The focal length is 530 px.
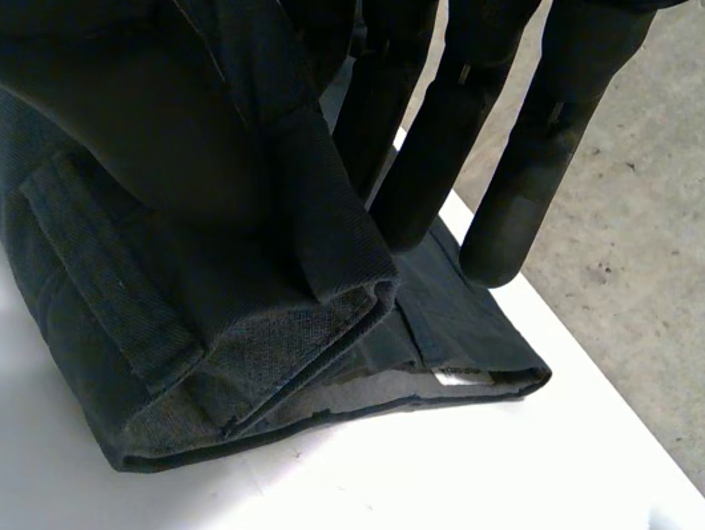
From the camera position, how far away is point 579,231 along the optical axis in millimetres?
621

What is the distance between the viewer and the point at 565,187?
62.5 centimetres

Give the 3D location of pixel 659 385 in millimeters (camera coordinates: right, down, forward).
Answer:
(336, 132, 586)

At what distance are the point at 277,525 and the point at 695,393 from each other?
55.5 centimetres

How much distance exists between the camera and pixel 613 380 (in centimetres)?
60.7

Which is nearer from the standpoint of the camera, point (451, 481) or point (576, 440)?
point (451, 481)

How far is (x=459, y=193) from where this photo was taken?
691 millimetres

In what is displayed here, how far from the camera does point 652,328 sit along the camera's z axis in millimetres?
587

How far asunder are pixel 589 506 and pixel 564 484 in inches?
0.91

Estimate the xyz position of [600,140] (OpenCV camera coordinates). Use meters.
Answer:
(0.281, -0.141, 0.605)

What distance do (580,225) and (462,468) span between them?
441mm

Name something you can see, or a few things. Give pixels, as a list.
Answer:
- garment (108, 300)

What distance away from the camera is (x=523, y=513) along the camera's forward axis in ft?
0.90

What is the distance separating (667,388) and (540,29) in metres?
0.43

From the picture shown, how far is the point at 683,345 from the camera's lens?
22.57 inches

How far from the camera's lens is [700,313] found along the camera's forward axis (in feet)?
1.85

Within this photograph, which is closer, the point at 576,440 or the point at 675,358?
the point at 576,440

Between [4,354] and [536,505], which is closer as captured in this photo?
[4,354]
